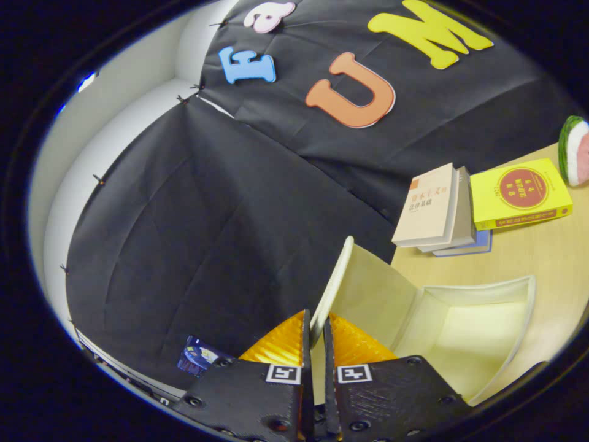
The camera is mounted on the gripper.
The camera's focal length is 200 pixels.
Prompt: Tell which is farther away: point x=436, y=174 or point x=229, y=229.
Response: The farther one is point x=229, y=229.

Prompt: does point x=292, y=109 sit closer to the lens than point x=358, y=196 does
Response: yes

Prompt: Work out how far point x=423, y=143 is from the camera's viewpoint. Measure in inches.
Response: It's about 22.3 inches away.

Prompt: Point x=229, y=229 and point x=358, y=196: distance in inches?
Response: Close to 26.1 inches.

